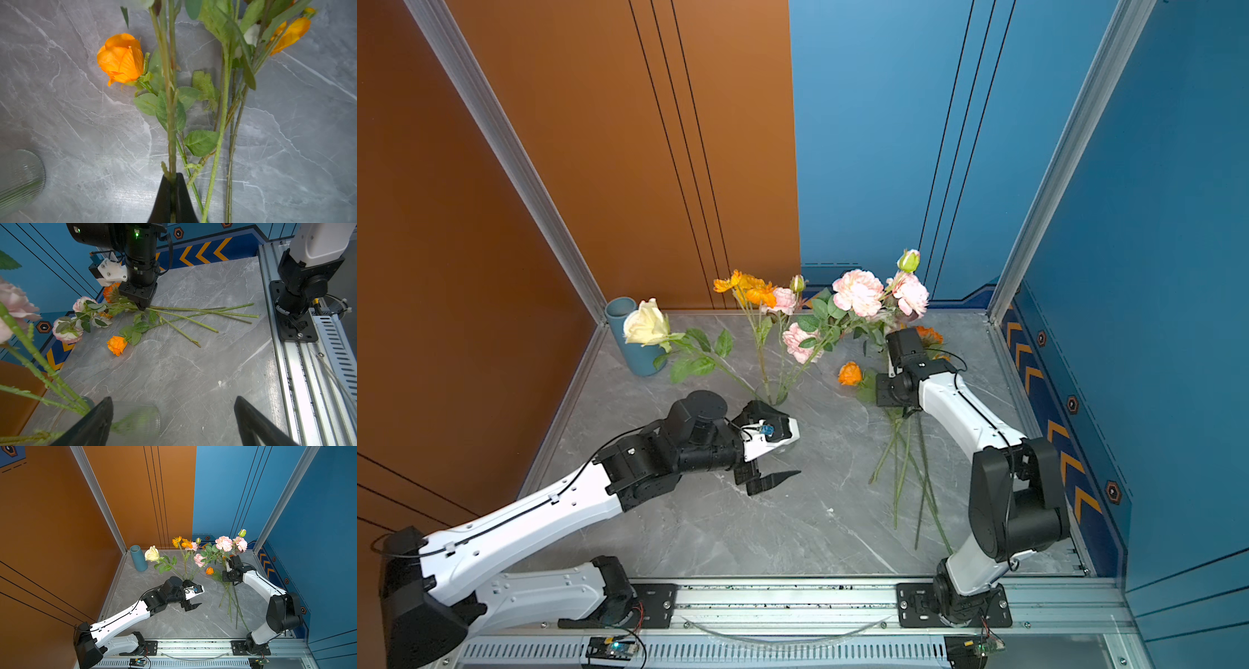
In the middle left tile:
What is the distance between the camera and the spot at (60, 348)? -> 0.519 m.
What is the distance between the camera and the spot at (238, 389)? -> 0.287 m.
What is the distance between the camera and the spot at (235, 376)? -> 0.302 m.
